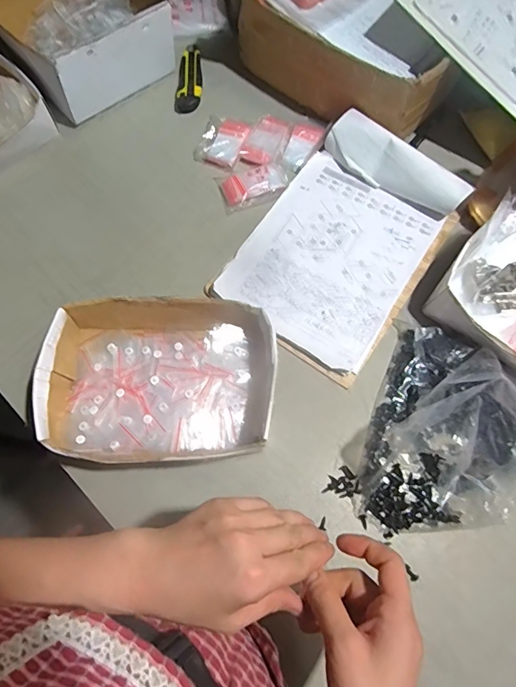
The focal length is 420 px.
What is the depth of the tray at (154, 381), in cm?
47.7
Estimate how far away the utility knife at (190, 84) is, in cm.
67.9
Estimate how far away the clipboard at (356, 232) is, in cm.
55.8
